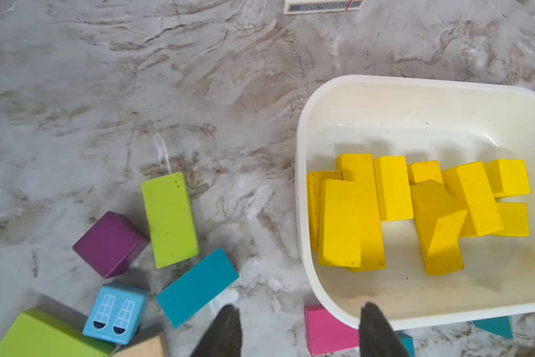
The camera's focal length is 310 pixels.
Query: Please estimate how far the small teal cube seen at (x=119, y=308) lies ahead of the gripper tips along its pointing axis.
A: 13.3 centimeters
B: 7.1 centimeters
Result: B: 7.1 centimeters
Query: Lateral shift needed to align the end effector with the short yellow block seen at (x=507, y=172)?
A: 18.3 centimeters right
B: 18.3 centimeters left
Result: A: 18.3 centimeters right
Query: Does the TCP fall short of the white tray seen at (x=452, y=122) after 40 centimeters along its heading?
A: Yes
B: No
Result: B: No
Query: How far ahead of your fingertips is the short yellow block seen at (x=507, y=172), counting only the way the gripper faces?
A: 8.0 centimeters
B: 17.2 centimeters
C: 37.2 centimeters
Result: B: 17.2 centimeters
Query: Left or right: where is the small teal cube seen at (x=119, y=308) relative to the jaws?
A: right
B: left
Result: B: left
